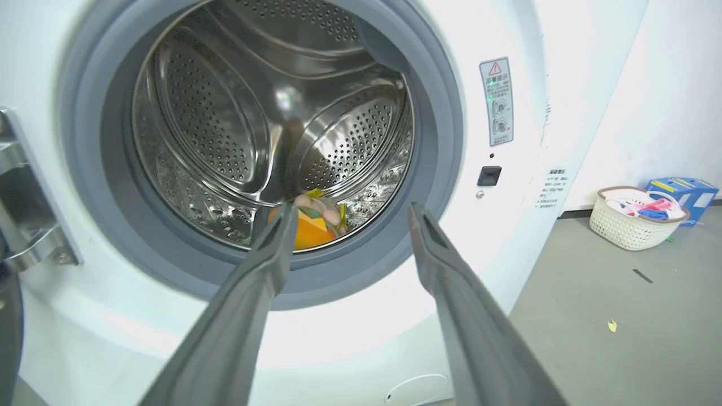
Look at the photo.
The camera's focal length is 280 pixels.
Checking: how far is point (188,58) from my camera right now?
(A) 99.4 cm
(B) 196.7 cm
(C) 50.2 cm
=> (C)
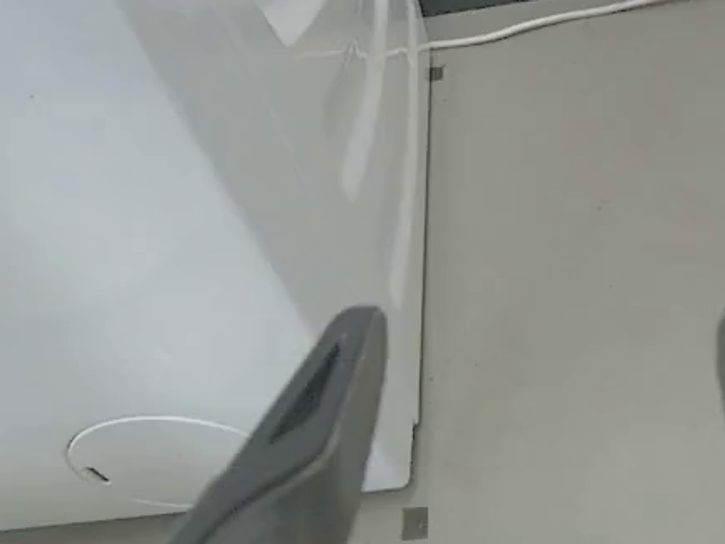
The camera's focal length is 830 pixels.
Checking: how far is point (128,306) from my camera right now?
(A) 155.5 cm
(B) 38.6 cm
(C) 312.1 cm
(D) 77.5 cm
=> (B)
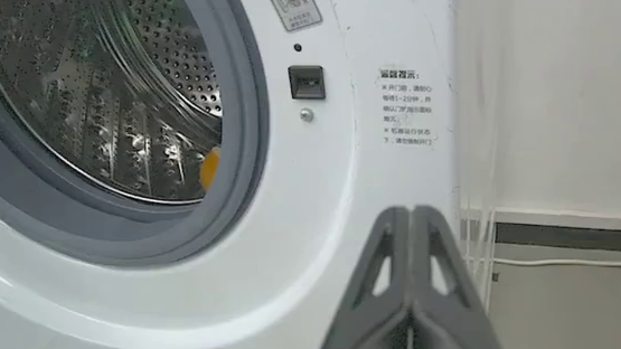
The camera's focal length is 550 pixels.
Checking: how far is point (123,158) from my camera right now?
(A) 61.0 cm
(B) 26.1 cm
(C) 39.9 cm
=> (A)
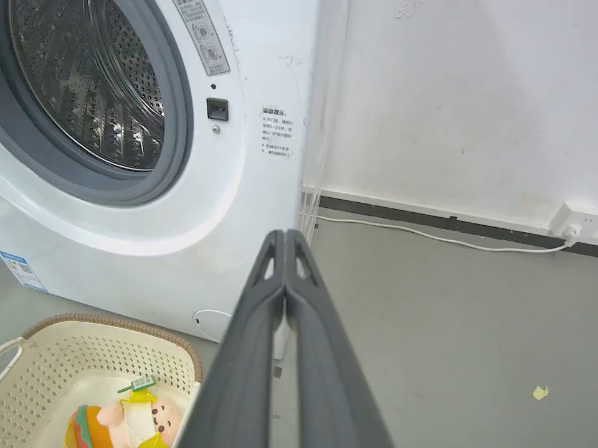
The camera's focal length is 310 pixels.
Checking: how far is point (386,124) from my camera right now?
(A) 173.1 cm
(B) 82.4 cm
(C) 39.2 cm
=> (B)
